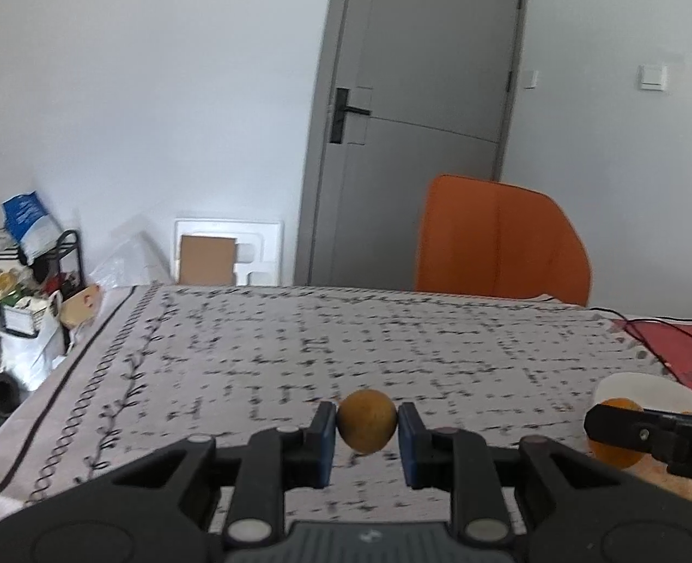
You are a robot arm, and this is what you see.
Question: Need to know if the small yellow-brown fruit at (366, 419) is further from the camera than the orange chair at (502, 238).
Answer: no

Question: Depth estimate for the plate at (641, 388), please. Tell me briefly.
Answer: Roughly 31.3 centimeters from the viewpoint.

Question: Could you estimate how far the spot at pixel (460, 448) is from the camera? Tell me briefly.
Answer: 8.9 centimeters.

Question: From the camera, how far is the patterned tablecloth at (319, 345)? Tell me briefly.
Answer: Roughly 39.1 centimeters.

